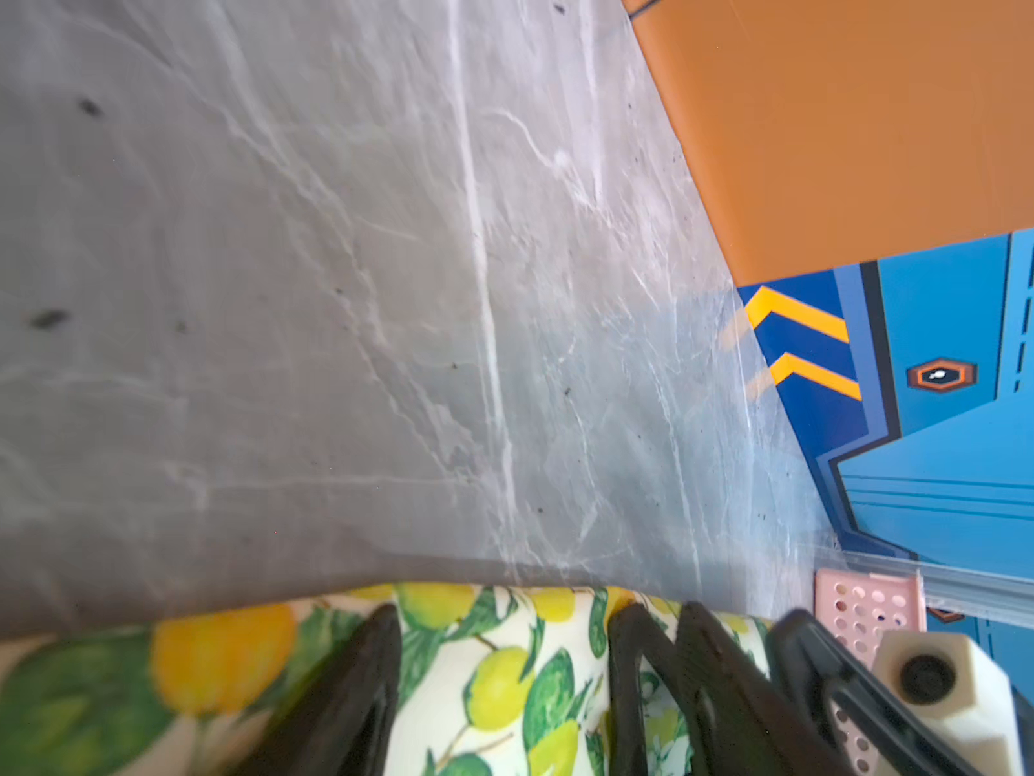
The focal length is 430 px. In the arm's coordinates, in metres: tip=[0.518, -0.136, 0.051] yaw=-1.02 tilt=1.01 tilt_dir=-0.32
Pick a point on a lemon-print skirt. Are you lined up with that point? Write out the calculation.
Lemon-print skirt: at (146, 699)
Where the gripper would land, going straight down: (475, 601)
Gap right in the picture ≈ -0.063 m
Gap up in the picture ≈ 0.005 m, after correcting for the viewing angle (in raw pixels, the point is below the landing spot)
Picture right, in the arm's axes = (cos(yaw), sin(yaw)) = (cos(-1.02), sin(-1.02)) = (0.523, -0.852)
Picture up, in the arm's axes = (-sin(yaw), cos(yaw)) = (0.852, 0.523)
Move = gap right × picture right + gap up × picture up = -0.063 × (0.523, -0.852) + 0.005 × (0.852, 0.523) = (-0.029, 0.056) m
New position = tip + move = (0.518, -0.136) + (-0.029, 0.056) = (0.489, -0.080) m
Length of the move = √((-0.029)² + 0.056²) = 0.063 m
Lined up (within 0.02 m)? 0.063 ≥ 0.02, so no
